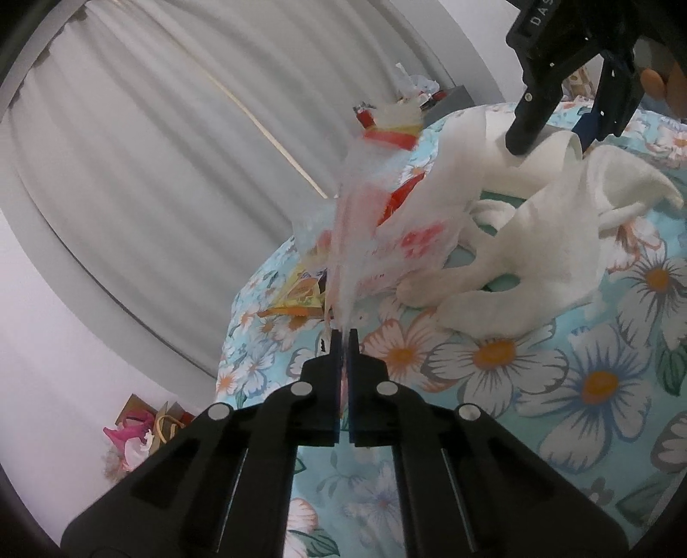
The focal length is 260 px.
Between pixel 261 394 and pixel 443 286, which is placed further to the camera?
pixel 261 394

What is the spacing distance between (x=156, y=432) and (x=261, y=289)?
2.986 ft

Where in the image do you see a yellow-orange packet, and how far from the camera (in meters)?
(300, 295), 0.248 meters

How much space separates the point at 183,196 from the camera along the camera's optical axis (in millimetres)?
918

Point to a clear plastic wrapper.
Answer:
(360, 231)

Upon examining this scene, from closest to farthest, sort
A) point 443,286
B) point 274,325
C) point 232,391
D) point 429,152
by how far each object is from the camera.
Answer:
point 443,286 → point 232,391 → point 274,325 → point 429,152

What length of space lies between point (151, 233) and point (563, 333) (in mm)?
1257

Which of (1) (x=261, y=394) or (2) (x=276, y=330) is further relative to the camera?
(2) (x=276, y=330)

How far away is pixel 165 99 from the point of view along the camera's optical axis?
0.725 metres

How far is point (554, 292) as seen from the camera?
93mm

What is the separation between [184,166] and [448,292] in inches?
44.41

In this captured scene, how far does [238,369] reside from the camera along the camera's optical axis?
269 mm

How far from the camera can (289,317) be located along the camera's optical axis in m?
0.271

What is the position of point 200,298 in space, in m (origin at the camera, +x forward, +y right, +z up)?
(1.069, -0.663, -0.109)

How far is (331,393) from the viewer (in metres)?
0.081

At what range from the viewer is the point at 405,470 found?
0.154 feet

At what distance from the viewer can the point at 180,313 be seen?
104.6 cm

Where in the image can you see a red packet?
(396, 199)

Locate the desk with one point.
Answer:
(601, 386)

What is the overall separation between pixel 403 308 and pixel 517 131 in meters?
0.135

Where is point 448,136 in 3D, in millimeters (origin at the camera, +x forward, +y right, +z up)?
(163, 74, 100)

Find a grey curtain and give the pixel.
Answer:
(150,171)
